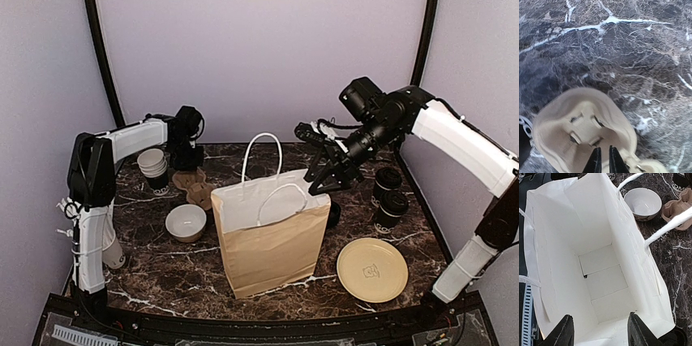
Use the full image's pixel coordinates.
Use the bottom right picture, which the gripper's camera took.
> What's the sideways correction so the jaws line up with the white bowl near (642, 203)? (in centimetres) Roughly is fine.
14 cm right.
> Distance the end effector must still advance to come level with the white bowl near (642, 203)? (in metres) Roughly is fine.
Roughly 0.39 m.
